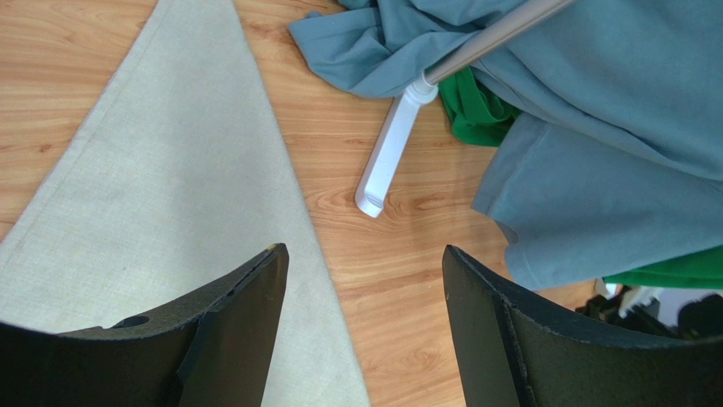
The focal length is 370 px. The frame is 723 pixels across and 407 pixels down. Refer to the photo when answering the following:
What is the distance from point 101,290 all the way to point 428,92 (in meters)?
0.403

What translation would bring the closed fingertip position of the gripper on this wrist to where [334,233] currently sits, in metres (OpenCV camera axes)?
(-0.036, 0.012, 0.274)

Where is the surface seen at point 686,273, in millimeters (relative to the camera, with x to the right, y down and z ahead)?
(236, 49, 268)

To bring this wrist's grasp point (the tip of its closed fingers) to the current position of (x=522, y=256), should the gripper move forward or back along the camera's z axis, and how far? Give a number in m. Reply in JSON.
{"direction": "forward", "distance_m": 0.213}

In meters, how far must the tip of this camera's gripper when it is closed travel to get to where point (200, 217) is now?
0.261

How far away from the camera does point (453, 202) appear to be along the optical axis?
513 mm

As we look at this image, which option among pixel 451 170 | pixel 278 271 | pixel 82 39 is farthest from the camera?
pixel 451 170

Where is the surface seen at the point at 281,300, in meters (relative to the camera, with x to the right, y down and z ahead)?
(-0.032, 0.035, 0.136)

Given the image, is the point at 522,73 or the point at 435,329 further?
the point at 435,329

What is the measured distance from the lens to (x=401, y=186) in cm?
47.3

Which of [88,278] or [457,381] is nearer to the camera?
[88,278]

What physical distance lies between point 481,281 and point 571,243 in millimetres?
275

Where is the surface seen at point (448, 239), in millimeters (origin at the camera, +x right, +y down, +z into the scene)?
(112, 45, 502)

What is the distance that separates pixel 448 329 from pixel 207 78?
418mm

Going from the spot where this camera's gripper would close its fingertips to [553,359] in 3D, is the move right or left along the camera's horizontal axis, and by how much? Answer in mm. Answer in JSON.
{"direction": "right", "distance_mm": 32}

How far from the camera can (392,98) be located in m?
0.475

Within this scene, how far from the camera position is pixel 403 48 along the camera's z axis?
412 millimetres

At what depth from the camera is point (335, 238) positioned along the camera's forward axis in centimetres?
42.3

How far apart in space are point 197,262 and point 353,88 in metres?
0.251

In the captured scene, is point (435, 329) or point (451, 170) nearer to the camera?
point (435, 329)

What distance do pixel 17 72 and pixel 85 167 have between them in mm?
89

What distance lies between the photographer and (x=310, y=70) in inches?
16.74

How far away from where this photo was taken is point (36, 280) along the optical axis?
294mm

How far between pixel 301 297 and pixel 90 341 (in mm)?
364

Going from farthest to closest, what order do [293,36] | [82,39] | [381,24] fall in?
[381,24]
[293,36]
[82,39]

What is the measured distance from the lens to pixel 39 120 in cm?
30.4

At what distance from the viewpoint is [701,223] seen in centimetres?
26.2
